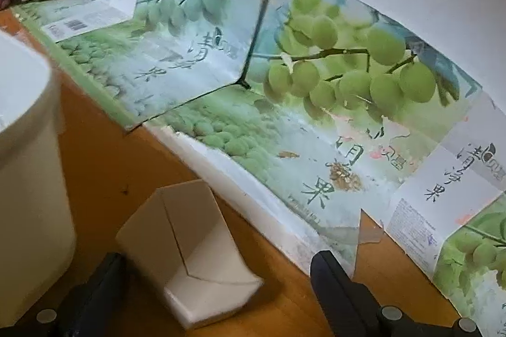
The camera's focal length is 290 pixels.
Q: Before I do anything, I need to know how wide the small white folded box is. [cm]
A: 3.7 centimeters
Q: How far off is the small white folded box from whoever took this picture in cm?
A: 10.7 centimeters
